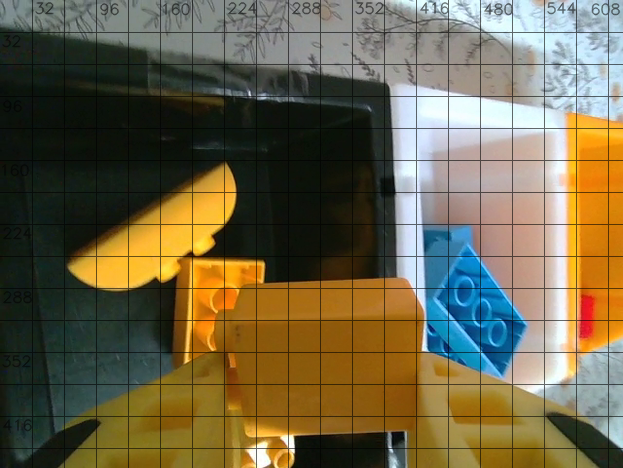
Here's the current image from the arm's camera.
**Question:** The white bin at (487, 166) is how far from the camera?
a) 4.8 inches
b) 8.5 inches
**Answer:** b

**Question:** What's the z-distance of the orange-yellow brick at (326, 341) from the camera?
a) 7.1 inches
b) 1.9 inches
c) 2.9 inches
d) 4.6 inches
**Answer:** c

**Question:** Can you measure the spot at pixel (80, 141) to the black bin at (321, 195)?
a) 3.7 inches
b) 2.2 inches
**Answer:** a

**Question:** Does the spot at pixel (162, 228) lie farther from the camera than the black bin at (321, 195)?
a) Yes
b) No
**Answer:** b

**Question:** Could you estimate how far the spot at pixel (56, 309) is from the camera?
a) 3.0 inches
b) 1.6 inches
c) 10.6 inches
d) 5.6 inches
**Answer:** d

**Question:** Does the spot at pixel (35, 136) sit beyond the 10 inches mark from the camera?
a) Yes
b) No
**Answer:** b

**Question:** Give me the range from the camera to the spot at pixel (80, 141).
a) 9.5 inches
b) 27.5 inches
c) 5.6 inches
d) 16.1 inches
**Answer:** c

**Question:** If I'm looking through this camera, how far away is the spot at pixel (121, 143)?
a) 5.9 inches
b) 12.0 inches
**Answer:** a

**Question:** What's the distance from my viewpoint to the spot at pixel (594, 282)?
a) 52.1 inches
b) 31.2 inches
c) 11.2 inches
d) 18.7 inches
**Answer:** c

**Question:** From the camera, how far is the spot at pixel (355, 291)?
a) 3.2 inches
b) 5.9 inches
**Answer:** a

